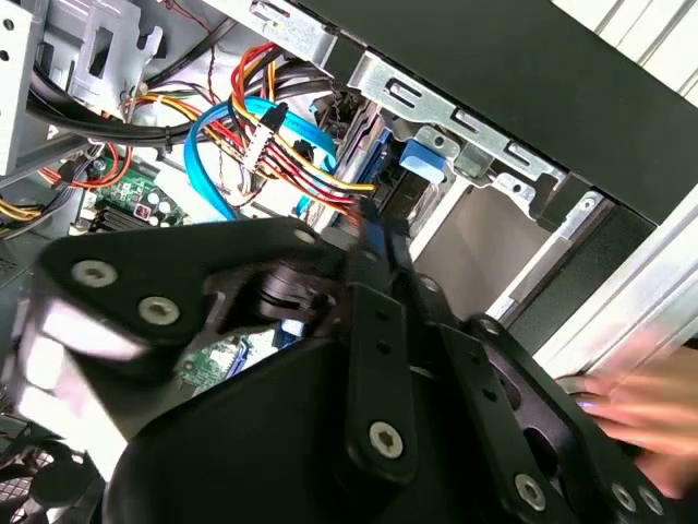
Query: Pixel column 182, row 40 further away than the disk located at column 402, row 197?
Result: Yes
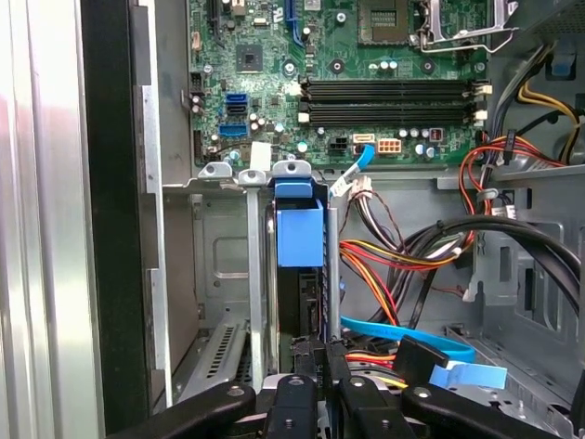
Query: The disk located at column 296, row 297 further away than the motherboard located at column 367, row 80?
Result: No
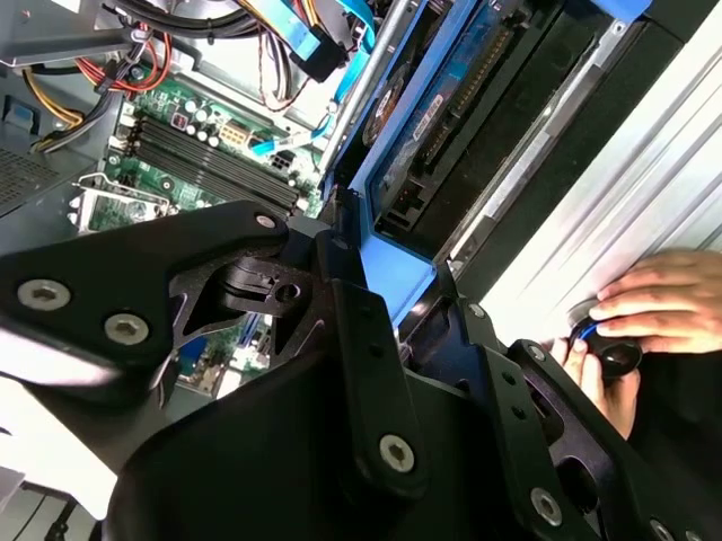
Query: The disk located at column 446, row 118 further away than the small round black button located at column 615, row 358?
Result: No
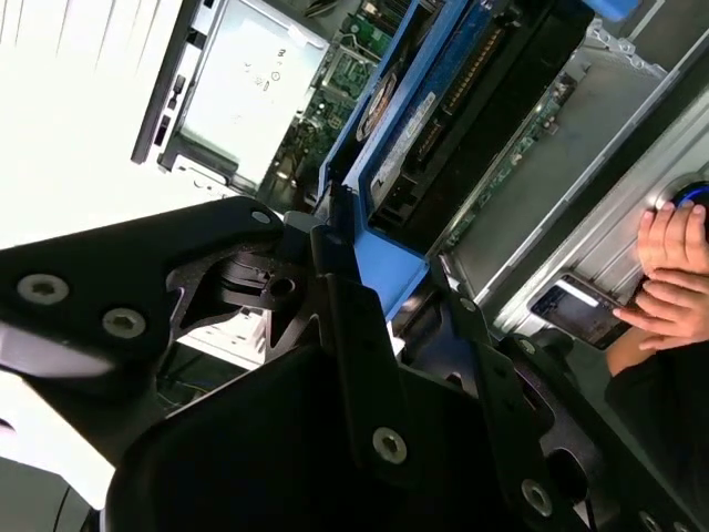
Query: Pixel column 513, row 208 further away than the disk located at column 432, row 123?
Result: Yes
